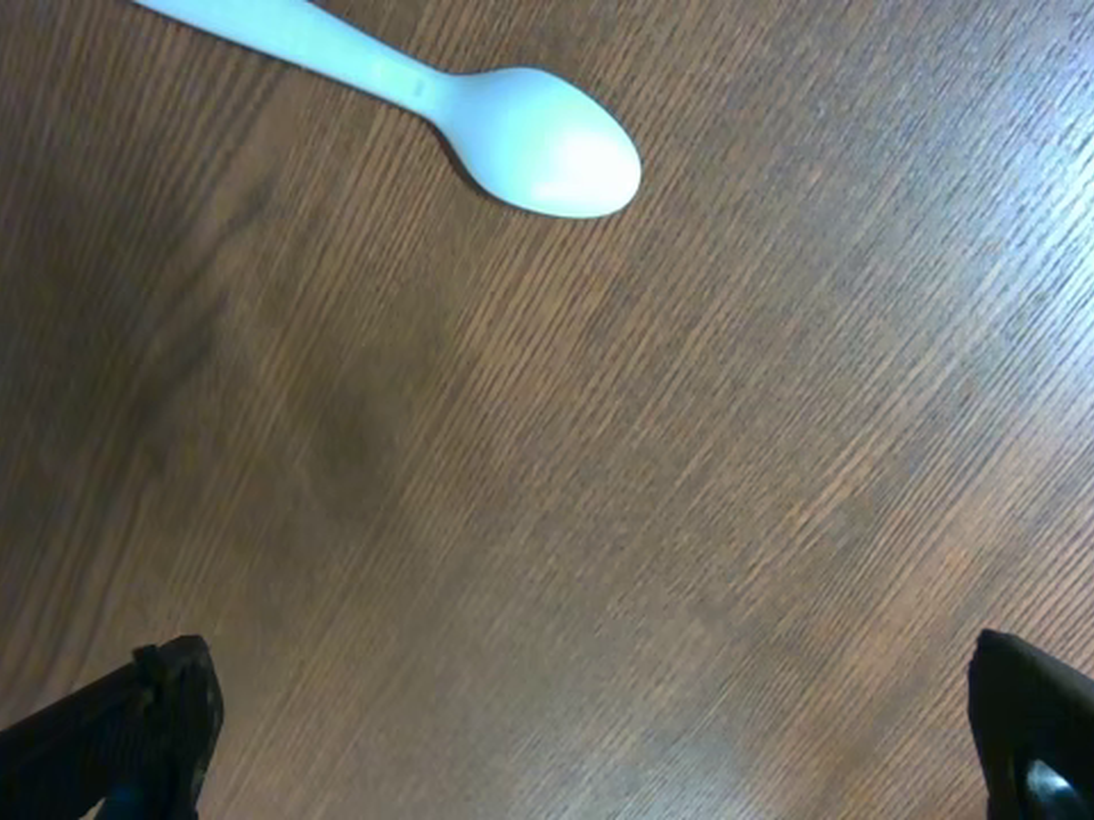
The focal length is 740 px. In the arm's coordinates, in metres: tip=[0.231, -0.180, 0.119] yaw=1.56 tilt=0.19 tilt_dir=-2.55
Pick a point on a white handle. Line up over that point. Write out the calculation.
White handle: pixel (315, 53)
Where the gripper would land: (625, 410)
Error right in the picture ≈ -0.084 m
Error up in the picture ≈ 0.097 m
Picture right, in the arm's axes = (cos(yaw), sin(yaw)) = (cos(1.56), sin(1.56)) = (0.011, 1.000)
Picture up, in the arm's axes = (-sin(yaw), cos(yaw)) = (-1.000, 0.011)
Move = error right * picture right + error up * picture up = -0.084 * (0.011, 1.000) + 0.097 * (-1.000, 0.011) = (-0.098, -0.083) m
New position = tip + move = (0.231, -0.180) + (-0.098, -0.083) = (0.133, -0.263) m
Length of the move = sqrt((-0.098)^2 + (-0.083)^2) = 0.128 m
Lined up to begin with (within 0.02 m)? 0.128 >= 0.02, so no
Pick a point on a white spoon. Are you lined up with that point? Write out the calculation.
White spoon: pixel (543, 146)
Where the gripper would land: (625, 410)
Error right in the picture ≈ -0.022 m
Error up in the picture ≈ 0.073 m
Picture right, in the arm's axes = (cos(yaw), sin(yaw)) = (cos(1.56), sin(1.56)) = (0.011, 1.000)
Picture up, in the arm's axes = (-sin(yaw), cos(yaw)) = (-1.000, 0.011)
Move = error right * picture right + error up * picture up = -0.022 * (0.011, 1.000) + 0.073 * (-1.000, 0.011) = (-0.073, -0.021) m
New position = tip + move = (0.231, -0.180) + (-0.073, -0.021) = (0.158, -0.201) m
Length of the move = sqrt((-0.073)^2 + (-0.021)^2) = 0.076 m
Lined up (within 0.02 m)? 0.076 >= 0.02, so no
